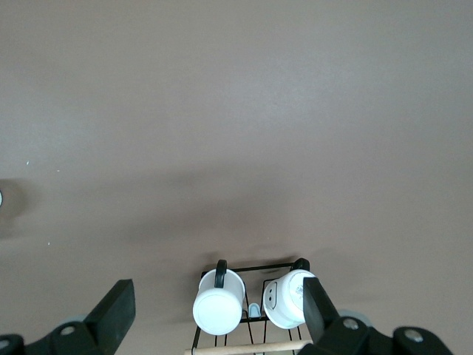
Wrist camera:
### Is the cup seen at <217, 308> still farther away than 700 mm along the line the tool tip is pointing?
no

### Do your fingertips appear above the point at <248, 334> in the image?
yes

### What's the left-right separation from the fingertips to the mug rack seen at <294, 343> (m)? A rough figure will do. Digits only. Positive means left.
-0.11

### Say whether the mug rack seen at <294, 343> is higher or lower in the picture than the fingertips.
lower

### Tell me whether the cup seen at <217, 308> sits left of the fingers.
yes

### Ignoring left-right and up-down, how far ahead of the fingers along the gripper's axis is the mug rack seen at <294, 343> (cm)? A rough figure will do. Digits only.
29

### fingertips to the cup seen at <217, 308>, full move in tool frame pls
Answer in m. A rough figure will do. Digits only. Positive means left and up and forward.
(0.02, -0.20, 0.30)

